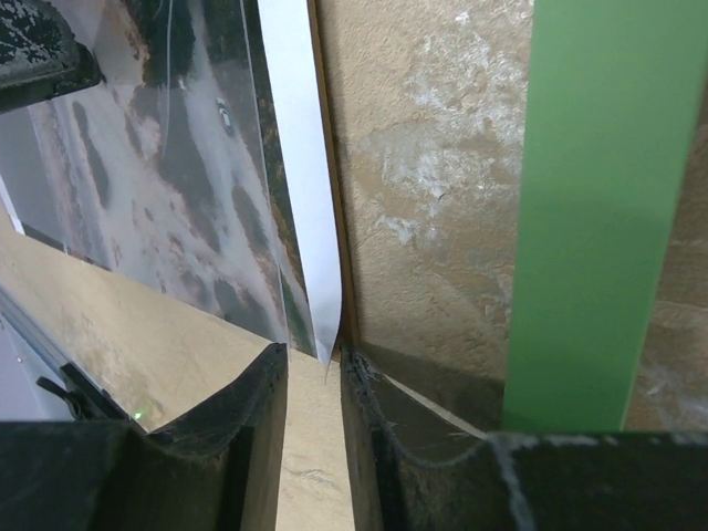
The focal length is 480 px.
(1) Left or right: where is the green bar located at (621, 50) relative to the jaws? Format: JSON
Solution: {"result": "right"}
